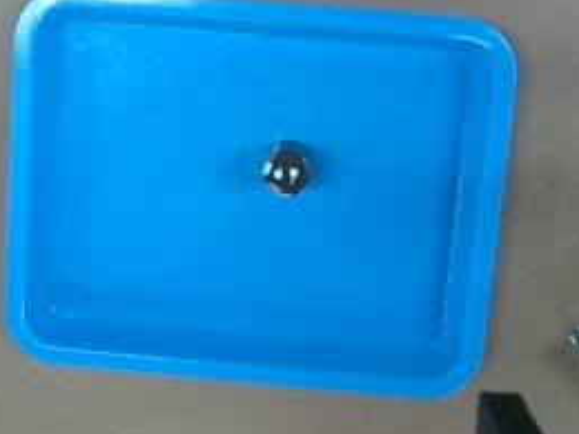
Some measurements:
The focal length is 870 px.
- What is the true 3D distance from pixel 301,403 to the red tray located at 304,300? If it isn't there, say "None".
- None
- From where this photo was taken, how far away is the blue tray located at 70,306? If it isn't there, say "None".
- 25.1 in
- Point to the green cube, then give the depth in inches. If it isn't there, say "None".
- None
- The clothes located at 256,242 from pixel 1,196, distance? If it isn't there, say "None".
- None
